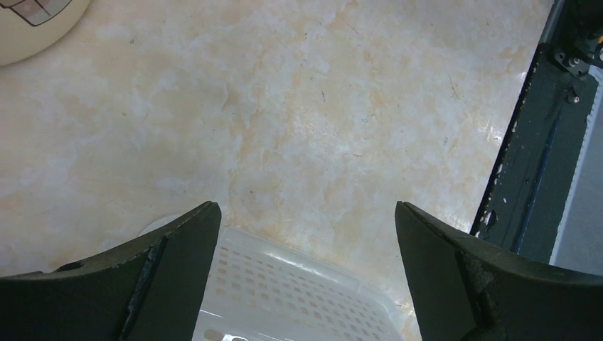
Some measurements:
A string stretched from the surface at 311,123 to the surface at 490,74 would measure 25.8 centimetres.
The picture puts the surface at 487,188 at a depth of 37.2 centimetres.
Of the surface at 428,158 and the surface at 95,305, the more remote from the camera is the surface at 428,158.
